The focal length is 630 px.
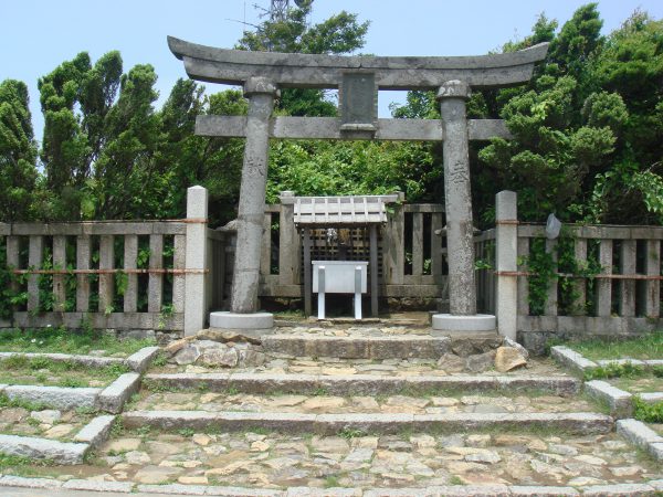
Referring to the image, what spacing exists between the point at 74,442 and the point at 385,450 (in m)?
2.72

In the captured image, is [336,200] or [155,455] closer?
[155,455]

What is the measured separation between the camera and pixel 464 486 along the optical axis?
15.6ft

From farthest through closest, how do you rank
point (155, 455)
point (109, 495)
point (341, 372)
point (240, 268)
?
point (240, 268), point (341, 372), point (155, 455), point (109, 495)

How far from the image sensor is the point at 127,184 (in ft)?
30.3

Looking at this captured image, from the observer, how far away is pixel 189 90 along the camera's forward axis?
32.6 feet

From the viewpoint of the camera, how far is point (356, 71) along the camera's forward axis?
29.5 feet

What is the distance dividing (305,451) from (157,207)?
601 cm

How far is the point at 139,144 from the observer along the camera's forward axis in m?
8.77

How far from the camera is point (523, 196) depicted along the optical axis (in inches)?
345

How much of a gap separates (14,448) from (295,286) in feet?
19.8

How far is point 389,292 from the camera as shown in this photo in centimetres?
1098

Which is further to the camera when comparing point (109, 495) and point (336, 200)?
point (336, 200)

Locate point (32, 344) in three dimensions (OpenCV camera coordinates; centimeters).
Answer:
(-382, 122, 800)

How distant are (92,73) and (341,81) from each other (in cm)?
349

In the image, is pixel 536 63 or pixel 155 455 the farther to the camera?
pixel 536 63

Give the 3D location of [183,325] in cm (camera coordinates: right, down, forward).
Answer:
(-200, 104, 849)

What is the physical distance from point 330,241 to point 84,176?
419cm

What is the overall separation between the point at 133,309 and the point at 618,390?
6070 millimetres

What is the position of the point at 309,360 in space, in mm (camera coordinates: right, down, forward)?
(-269, 1399, 7816)

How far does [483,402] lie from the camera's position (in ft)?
21.7

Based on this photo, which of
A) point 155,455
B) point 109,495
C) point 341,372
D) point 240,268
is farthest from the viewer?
point 240,268

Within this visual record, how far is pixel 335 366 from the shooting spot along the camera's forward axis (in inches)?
300
